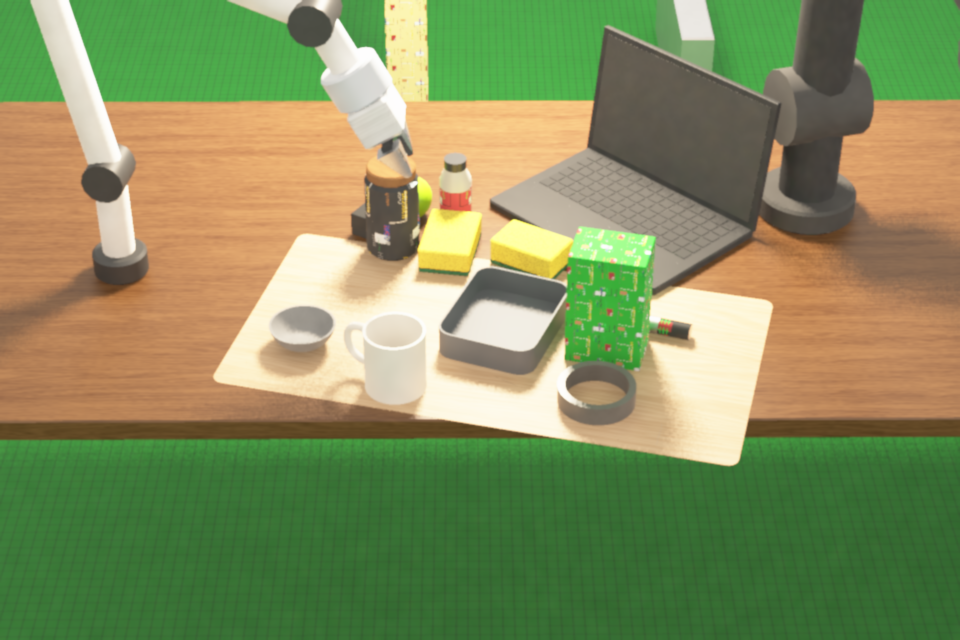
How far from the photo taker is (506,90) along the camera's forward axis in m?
4.065

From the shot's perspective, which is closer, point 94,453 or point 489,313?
point 489,313

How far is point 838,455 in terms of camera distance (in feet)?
10.043

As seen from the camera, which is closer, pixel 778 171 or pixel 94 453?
pixel 778 171

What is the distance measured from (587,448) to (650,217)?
68.8 cm

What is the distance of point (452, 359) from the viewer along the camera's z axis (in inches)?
88.57

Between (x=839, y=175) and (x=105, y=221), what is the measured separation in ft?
3.239

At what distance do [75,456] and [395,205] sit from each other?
96.3cm

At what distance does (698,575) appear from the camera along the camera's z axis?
2.830 metres

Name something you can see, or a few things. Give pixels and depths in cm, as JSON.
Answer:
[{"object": "laptop", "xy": [659, 160], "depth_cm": 254.3}]

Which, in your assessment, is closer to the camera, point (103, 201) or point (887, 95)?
point (103, 201)

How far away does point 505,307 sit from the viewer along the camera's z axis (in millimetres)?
2333

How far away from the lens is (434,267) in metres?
2.393

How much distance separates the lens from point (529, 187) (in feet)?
8.361

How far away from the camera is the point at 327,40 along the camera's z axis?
2.136m

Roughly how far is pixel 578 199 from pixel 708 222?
181 mm

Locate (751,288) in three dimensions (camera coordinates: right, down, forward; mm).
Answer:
(348, -40, 2374)

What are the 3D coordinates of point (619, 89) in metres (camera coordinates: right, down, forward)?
(0.193, -0.319, 2.558)
